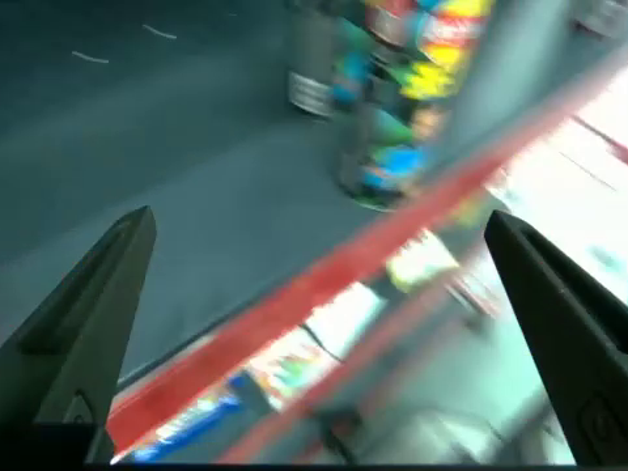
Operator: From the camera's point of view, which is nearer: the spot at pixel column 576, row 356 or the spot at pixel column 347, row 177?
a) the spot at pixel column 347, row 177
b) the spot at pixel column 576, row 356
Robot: b
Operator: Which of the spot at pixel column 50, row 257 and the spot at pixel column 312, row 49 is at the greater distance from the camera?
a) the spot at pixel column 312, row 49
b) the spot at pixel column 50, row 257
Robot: a
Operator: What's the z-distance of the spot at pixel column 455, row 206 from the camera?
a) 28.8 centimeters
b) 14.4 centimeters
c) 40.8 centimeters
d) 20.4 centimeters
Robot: c
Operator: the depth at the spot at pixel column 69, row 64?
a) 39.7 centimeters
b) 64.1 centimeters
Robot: a
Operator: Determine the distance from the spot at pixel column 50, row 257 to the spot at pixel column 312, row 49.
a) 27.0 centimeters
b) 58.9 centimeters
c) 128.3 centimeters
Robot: a
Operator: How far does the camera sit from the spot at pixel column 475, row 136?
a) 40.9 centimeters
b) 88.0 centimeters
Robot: a
